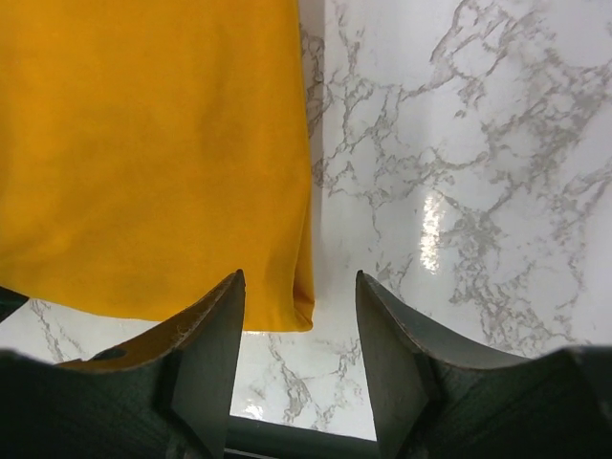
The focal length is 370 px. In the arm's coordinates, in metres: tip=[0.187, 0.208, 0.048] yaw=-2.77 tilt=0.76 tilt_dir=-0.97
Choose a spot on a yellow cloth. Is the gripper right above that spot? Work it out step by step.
Yellow cloth: pixel (156, 164)
Going straight down, the gripper lands at: (315, 263)
Error right in the picture ≈ -0.075 m
Error up in the picture ≈ 0.047 m
Picture right, in the arm's axes = (cos(yaw), sin(yaw)) = (cos(-2.77), sin(-2.77)) = (-0.932, -0.363)
Picture up, in the arm's axes = (-sin(yaw), cos(yaw)) = (0.363, -0.932)
Move = error right × picture right + error up × picture up = -0.075 × (-0.932, -0.363) + 0.047 × (0.363, -0.932) = (0.087, -0.017) m
Goal = tip + move = (0.187, 0.208) + (0.087, -0.017) = (0.274, 0.191) m
Length of the move = √(0.087² + (-0.017)²) = 0.089 m
Lined up (within 0.02 m)? 0.089 ≥ 0.02, so no
